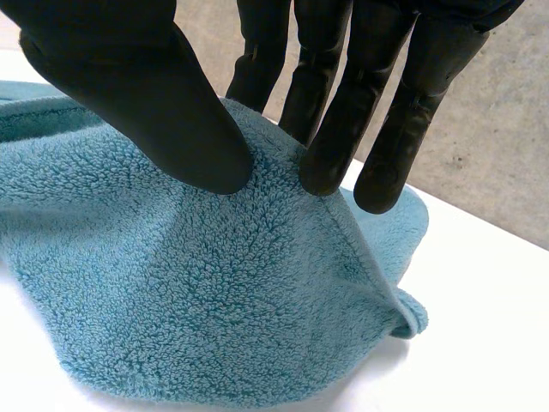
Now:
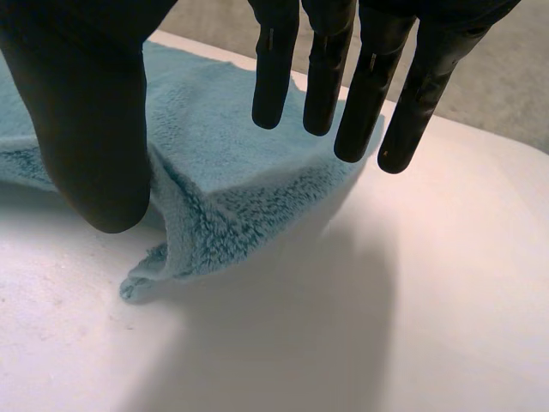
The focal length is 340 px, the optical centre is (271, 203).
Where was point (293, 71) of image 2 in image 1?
[430, 195]
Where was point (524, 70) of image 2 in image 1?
out of view
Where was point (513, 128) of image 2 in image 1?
out of view
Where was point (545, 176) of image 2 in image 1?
out of view
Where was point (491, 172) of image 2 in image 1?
out of view
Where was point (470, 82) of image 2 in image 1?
out of view
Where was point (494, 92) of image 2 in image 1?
out of view
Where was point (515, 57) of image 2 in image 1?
out of view
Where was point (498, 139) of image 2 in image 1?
out of view
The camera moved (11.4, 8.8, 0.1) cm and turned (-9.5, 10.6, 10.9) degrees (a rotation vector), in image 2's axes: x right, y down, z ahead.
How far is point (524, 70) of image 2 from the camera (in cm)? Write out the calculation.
In image 1: out of view, so can't triangulate
Depth by eye ≈ 53.5 cm
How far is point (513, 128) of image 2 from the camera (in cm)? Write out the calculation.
In image 1: out of view, so can't triangulate
Depth by eye ≈ 57.5 cm
